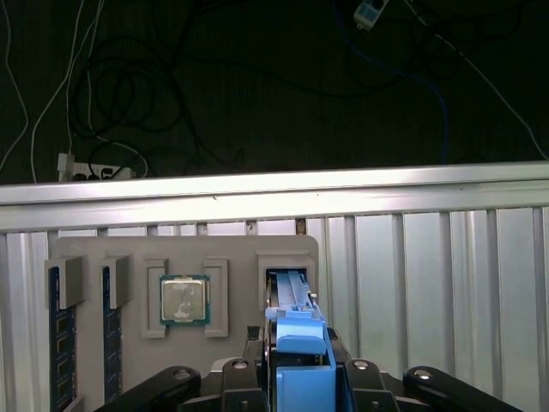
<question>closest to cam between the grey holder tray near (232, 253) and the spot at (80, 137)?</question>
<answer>grey holder tray near (232, 253)</answer>
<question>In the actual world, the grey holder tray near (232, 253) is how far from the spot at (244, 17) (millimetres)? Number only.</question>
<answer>1056</answer>
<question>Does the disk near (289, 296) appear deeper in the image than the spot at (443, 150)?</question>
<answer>no</answer>
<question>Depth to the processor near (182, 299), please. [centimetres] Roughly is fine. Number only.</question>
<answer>25</answer>
